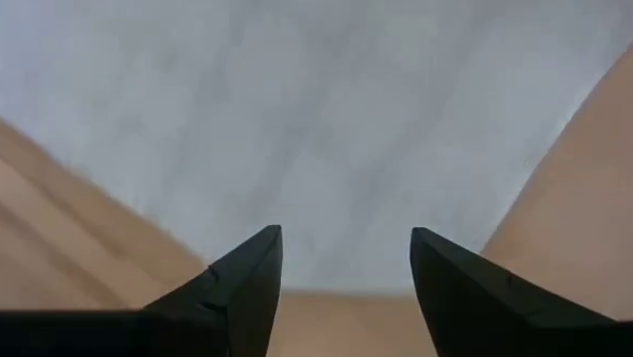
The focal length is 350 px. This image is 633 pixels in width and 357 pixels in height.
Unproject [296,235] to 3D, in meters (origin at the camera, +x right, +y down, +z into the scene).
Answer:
(-0.016, 0.046, 0.284)

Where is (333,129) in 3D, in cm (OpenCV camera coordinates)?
(1.3, -3.7, 26.3)

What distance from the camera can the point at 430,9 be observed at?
0.771 ft

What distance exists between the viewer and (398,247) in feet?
0.88

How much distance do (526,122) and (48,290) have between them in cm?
45.9

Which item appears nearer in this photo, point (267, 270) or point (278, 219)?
point (267, 270)

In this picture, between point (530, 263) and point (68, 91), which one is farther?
point (68, 91)

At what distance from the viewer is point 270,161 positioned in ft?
0.91

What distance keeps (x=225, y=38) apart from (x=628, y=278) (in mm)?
338

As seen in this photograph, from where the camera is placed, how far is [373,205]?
0.876 ft

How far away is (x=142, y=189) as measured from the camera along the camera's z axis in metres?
0.31

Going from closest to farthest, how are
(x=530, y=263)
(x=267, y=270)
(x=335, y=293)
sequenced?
(x=267, y=270) < (x=530, y=263) < (x=335, y=293)

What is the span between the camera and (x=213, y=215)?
29.7 cm

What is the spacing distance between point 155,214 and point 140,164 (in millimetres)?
45

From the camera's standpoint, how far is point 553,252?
0.810ft

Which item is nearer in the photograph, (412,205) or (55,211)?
(412,205)

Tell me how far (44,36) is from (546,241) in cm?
43.7

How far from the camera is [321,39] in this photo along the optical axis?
25.3 cm

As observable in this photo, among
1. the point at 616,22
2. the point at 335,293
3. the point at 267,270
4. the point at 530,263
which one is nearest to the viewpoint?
the point at 267,270

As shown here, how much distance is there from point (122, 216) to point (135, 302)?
8.5 centimetres

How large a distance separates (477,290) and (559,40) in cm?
22.7

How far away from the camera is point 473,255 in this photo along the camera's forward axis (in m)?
0.09

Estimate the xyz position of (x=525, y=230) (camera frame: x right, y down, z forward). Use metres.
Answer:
(0.150, 0.038, 0.248)
